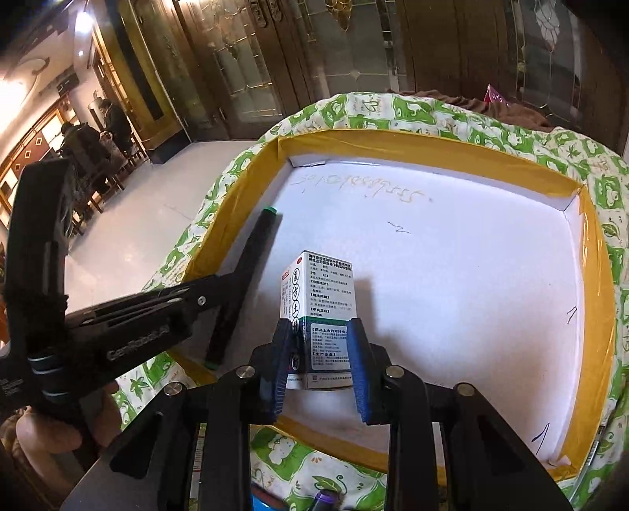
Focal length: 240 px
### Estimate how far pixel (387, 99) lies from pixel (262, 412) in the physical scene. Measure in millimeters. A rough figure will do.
272

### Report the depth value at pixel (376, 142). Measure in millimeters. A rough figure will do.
194

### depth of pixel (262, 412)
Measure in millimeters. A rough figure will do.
64

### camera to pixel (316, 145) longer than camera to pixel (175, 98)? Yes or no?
No

